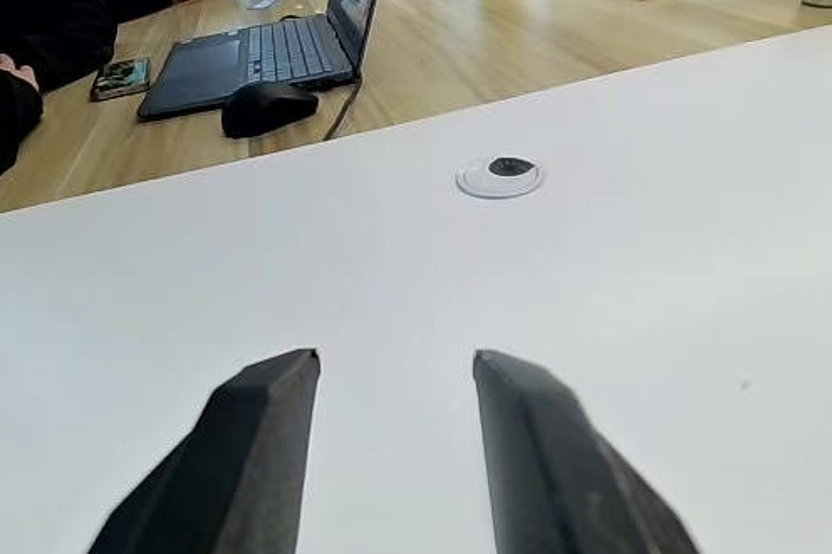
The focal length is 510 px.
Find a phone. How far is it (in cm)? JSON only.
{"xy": [119, 78], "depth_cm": 65.0}
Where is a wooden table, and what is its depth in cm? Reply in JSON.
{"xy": [586, 9], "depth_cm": 58.9}
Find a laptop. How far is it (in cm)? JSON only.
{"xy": [274, 44], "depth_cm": 64.2}
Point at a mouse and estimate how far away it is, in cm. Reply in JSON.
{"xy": [270, 108], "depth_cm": 46.4}
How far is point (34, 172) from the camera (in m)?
0.474
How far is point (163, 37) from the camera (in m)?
0.790
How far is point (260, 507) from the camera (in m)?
0.066
